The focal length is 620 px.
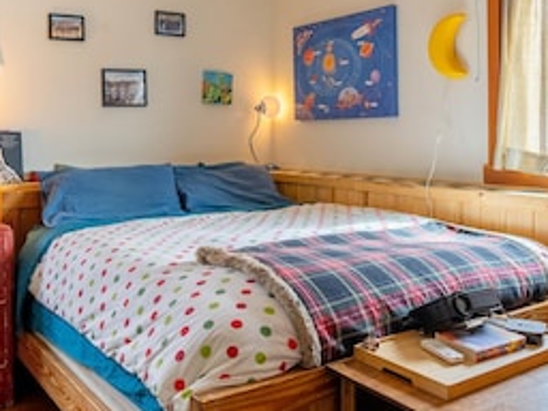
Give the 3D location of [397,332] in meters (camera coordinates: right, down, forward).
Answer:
(0.35, 0.35, 1.83)

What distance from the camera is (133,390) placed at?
6.11 ft

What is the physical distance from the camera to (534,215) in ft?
8.42

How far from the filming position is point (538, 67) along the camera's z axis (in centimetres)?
266

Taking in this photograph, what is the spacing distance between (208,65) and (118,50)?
2.01ft

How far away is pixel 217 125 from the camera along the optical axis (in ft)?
13.5

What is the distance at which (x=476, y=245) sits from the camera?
7.44 feet

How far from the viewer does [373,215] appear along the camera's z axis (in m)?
2.98

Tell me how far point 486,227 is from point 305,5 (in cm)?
199

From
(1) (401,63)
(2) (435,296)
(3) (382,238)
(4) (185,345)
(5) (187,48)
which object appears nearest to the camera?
(4) (185,345)

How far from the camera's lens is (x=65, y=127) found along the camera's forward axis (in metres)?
3.55

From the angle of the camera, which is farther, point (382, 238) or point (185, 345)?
point (382, 238)

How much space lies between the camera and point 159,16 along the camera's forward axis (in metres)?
3.79

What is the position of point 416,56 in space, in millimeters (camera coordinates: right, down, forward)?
(759, -798, 3241)

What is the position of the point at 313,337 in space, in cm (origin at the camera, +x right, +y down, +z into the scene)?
(10, 33, 168)

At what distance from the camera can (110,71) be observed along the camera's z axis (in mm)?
3655

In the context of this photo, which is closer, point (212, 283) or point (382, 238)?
point (212, 283)

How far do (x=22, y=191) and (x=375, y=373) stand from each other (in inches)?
90.5

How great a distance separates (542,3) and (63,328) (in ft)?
7.83

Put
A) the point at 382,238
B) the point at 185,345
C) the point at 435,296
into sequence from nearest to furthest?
1. the point at 185,345
2. the point at 435,296
3. the point at 382,238

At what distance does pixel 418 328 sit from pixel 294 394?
0.41 meters

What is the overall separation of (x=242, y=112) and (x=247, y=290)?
260 centimetres

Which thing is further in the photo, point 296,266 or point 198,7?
point 198,7
